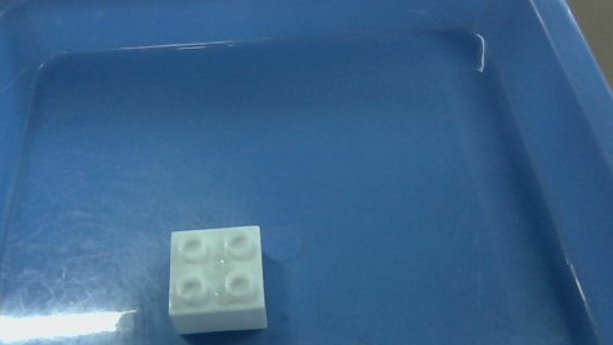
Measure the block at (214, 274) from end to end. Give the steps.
True span ~ 3.6 cm
Edges: (211, 228), (218, 331)
Apparent span = sqrt((218 - 211)**2 + (331 - 228)**2) = 103 px
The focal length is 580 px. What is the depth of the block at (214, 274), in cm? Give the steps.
Depth = focal length * true span / apparent span = 580 * 3.6 / 103 = 20.3 cm
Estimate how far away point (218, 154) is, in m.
0.251
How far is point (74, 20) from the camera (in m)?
0.276
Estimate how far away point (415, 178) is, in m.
0.241
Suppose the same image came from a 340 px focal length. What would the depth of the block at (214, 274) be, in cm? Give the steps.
Depth = focal length * true span / apparent span = 340 * 3.6 / 103 = 11.9 cm
